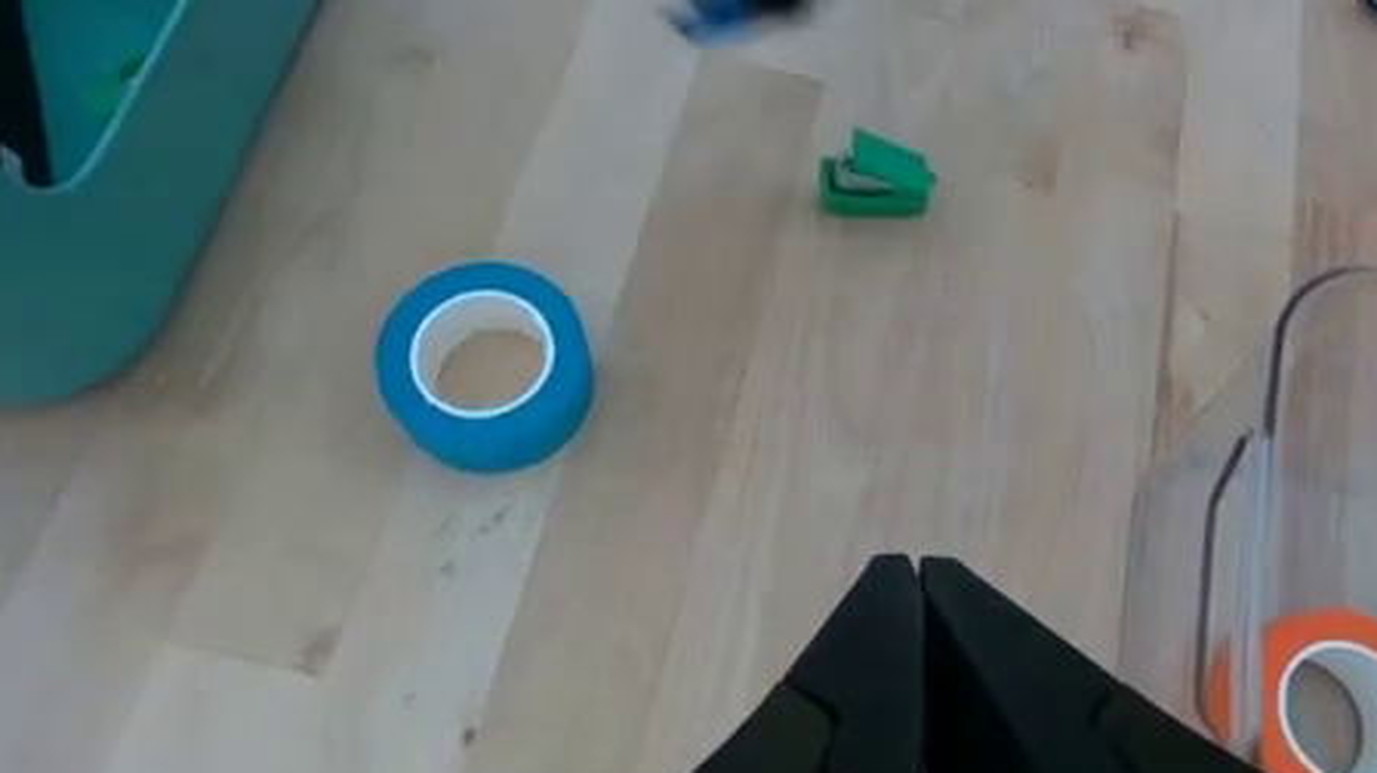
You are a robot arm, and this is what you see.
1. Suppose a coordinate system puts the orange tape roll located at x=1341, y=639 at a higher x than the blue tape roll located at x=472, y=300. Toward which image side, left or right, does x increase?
Right.
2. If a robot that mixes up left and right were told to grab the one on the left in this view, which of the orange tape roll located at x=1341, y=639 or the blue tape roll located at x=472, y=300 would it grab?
The orange tape roll.
